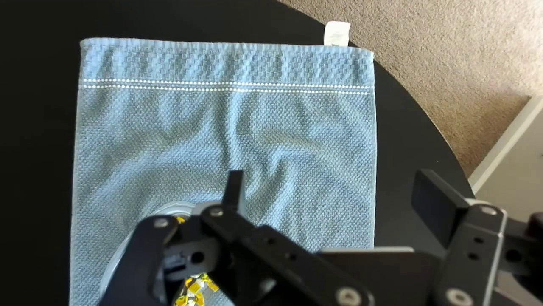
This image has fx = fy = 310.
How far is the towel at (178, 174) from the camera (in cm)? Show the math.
Physical size ≈ 40.9 cm
Opposite edges: (73, 171), (375, 181)
Apparent size = √((375 − 73)² + (181 − 171)²) = 302 px
Depth = focal length × physical size ÷ apparent size = 310 × 40.9 ÷ 302 = 42.0 cm
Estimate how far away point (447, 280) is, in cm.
7.4
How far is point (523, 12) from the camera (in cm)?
131.8
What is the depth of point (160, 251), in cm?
9.3
